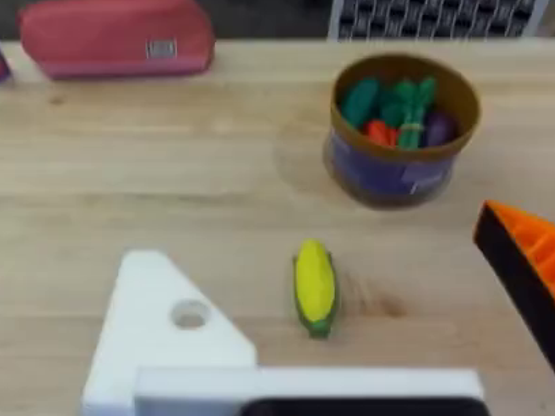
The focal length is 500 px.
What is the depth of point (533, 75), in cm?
63.6
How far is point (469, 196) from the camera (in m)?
0.52
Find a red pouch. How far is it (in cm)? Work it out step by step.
Position in the image: (105, 34)
Opposite edges: (21, 36), (211, 31)
Size in pixels = √((211 − 21)² + (36 − 31)²) = 190 px
Real size ≈ 23.3 cm
Depth = focal length × real size ÷ size in pixels = 500 × 23.3 ÷ 190 = 61.3 cm
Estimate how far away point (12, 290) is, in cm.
45.8
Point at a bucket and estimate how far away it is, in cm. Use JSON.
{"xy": [388, 176], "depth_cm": 45.6}
